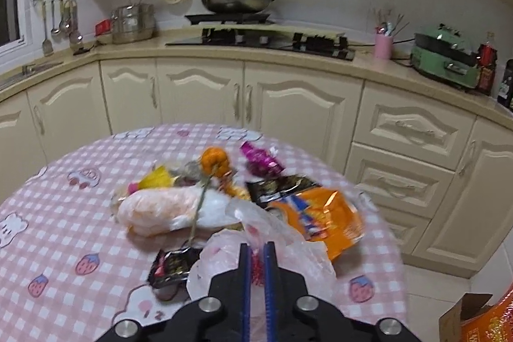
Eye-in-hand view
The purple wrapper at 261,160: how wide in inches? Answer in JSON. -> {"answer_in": 1.5}
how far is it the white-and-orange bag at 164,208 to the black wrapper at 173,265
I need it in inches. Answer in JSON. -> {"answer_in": 2.3}
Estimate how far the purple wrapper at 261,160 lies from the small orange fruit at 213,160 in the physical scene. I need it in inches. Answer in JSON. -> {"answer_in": 2.8}
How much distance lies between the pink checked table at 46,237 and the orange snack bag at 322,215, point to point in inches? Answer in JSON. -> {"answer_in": 13.1}
